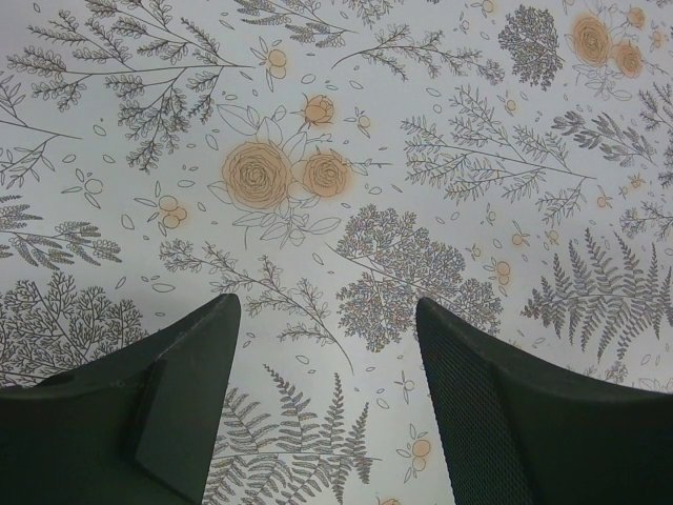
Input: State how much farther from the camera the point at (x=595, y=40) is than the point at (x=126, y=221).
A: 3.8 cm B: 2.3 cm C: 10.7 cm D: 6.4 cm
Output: C
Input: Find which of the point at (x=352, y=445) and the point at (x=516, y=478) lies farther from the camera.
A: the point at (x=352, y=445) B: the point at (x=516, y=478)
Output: A
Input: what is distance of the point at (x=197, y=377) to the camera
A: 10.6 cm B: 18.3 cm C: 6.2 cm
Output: A
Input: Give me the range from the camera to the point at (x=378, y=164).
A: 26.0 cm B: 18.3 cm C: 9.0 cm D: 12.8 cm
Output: A
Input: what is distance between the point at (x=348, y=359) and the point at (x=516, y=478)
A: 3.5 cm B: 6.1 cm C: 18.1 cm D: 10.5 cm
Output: C
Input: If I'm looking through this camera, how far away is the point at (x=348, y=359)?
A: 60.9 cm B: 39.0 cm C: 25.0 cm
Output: C
